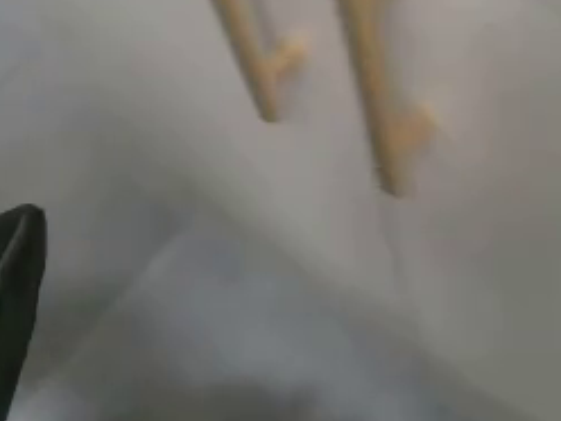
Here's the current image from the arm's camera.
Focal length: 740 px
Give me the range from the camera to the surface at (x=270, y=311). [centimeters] 96.3 centimeters
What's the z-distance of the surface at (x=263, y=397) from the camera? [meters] 0.918 meters
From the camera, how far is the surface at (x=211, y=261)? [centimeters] 102.2 centimeters
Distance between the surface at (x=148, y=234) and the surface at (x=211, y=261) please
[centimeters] 9.7 centimeters
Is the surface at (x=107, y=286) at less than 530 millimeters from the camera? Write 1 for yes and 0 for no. 0
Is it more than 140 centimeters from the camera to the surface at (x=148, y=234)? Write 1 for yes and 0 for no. 0
